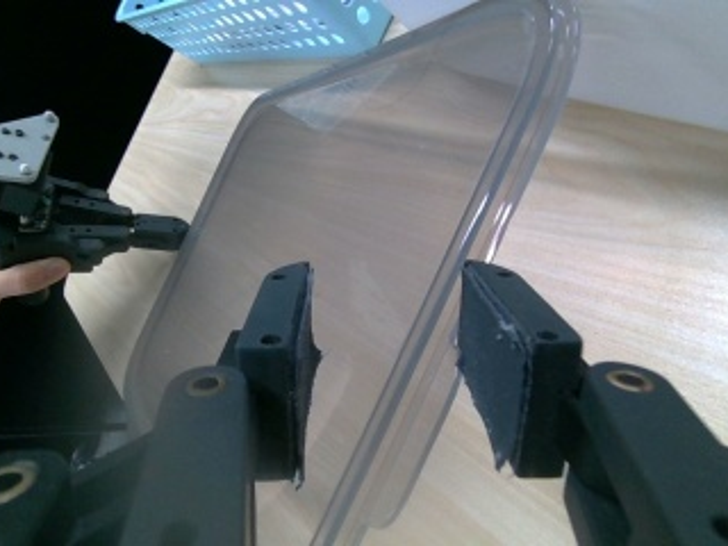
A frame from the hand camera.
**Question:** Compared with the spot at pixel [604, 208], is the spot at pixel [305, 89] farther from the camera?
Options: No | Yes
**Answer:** Yes

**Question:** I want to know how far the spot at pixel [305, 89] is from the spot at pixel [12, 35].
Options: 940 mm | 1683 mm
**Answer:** 940 mm

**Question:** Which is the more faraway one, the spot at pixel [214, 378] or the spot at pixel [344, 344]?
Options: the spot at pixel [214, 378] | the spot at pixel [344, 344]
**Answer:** the spot at pixel [344, 344]

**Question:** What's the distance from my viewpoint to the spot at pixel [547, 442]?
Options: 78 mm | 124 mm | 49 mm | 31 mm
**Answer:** 78 mm

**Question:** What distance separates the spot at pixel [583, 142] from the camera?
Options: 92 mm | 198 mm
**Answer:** 198 mm

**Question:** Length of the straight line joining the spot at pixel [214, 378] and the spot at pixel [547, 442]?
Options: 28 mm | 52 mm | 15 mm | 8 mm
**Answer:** 52 mm

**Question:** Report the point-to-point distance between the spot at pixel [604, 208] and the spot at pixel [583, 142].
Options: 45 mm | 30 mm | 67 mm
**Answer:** 30 mm

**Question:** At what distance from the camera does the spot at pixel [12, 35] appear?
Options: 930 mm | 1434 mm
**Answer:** 930 mm

